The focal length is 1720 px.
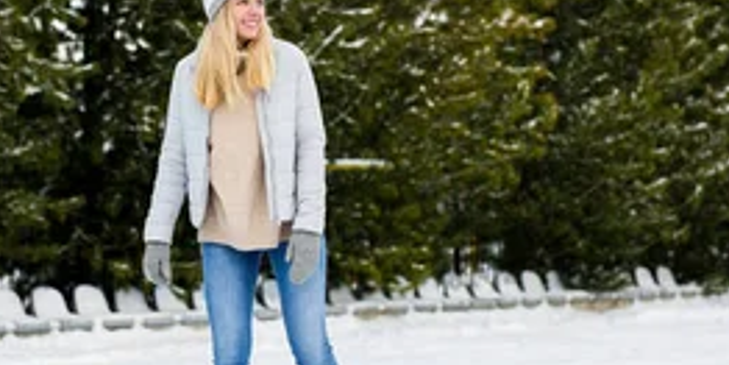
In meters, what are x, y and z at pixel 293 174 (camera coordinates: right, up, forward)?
(-0.25, 0.03, 6.12)

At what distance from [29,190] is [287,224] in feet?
37.5

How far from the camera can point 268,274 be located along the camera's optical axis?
19.8m

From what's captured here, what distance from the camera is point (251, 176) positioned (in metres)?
6.08

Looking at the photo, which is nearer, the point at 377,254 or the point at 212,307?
the point at 212,307

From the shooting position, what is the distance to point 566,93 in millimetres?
24908

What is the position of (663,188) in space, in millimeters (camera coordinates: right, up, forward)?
(4287, -79, 24984)

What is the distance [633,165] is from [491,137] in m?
3.06

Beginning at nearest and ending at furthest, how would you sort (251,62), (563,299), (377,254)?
1. (251,62)
2. (377,254)
3. (563,299)

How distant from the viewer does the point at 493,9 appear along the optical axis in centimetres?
2226

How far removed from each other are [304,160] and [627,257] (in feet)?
64.2

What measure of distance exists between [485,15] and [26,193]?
8.12m

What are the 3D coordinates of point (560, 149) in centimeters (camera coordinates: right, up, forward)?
(274, 47, 2424)

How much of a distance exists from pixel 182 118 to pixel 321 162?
0.54 metres

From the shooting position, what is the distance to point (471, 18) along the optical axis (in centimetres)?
2180

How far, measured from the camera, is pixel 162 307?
682 inches

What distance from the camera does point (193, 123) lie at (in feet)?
20.3

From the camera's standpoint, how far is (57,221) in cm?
1779

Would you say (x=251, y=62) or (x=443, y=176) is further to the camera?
(x=443, y=176)

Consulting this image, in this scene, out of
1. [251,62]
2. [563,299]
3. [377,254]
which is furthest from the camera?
[563,299]

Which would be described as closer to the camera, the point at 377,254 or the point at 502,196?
the point at 377,254

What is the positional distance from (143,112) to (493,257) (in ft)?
27.7

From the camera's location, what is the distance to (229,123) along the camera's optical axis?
20.2ft
